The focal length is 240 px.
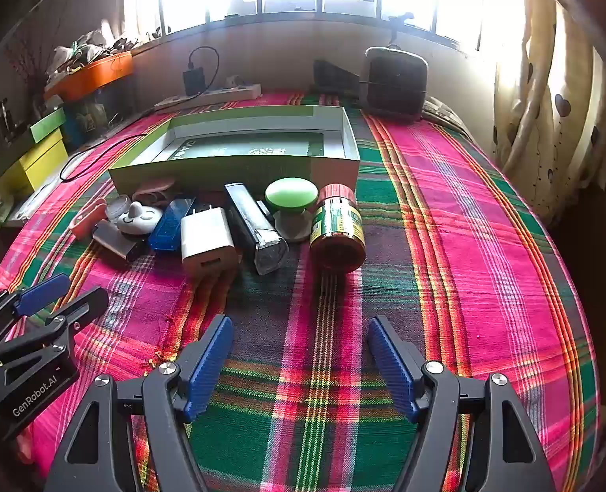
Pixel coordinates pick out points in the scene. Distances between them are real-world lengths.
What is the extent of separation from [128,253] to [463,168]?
37.4 cm

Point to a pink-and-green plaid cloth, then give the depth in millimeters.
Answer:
[458,230], 175 millimeters

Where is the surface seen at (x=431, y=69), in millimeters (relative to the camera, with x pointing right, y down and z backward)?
(316, -439, -414)

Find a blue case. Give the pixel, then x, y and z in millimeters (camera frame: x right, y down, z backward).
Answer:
(172, 226), at (-93, -15, -154)

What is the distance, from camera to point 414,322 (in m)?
0.122

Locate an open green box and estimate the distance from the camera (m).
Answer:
[237, 166], 0.181 m

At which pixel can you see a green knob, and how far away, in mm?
(291, 196), 147 mm

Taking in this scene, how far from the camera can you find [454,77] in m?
0.410

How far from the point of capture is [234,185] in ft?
0.532

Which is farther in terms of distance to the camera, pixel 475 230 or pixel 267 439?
pixel 475 230

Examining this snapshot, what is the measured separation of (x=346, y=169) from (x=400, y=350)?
13.8 centimetres

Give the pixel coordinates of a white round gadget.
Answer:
[138, 222]

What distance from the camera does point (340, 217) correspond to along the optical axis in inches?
5.23

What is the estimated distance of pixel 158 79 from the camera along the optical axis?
1.544ft

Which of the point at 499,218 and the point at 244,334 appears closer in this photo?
the point at 244,334

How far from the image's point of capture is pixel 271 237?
0.129 metres

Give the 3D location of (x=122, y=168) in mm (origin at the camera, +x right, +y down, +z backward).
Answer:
(-173, -78, -177)

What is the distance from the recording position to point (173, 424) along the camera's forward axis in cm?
4.5

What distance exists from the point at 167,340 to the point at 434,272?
6.69 inches

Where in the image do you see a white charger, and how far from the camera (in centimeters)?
(207, 241), 13.4 centimeters

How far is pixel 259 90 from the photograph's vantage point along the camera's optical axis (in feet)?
1.516

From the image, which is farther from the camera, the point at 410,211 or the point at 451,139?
the point at 451,139

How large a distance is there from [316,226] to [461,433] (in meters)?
0.143
